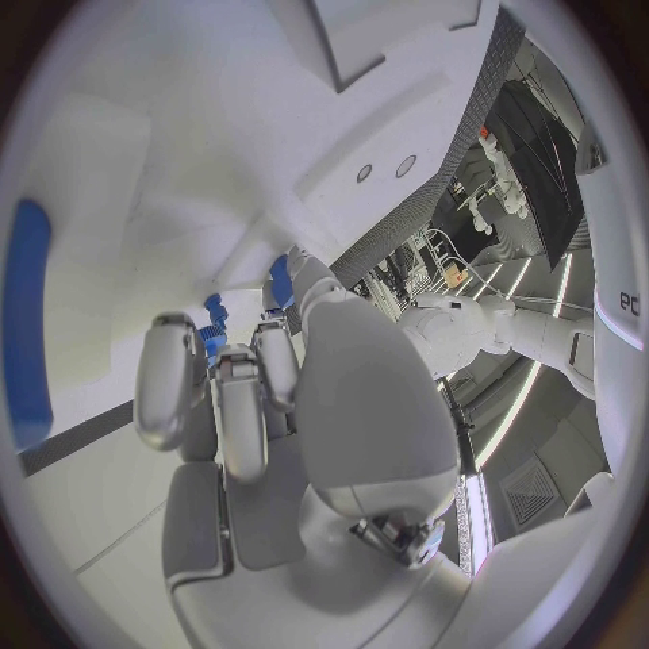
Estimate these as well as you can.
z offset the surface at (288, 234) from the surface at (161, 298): 4.2cm.
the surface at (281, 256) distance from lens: 13.8cm.
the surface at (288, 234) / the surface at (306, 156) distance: 5.3cm.
